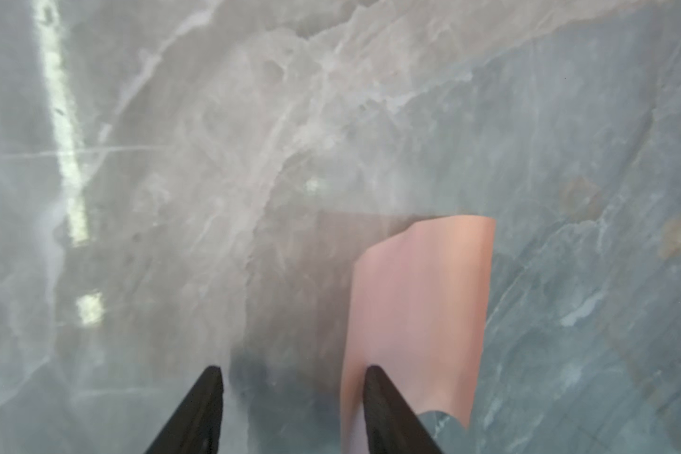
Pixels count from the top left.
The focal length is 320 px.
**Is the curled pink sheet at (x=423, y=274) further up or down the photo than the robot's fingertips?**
up

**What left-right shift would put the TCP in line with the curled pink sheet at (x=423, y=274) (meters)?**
right 0.046 m

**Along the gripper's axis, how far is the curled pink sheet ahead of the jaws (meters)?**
0.030 m

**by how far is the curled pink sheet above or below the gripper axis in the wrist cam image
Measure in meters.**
up 0.015 m

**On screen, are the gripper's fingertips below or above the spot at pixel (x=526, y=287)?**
below

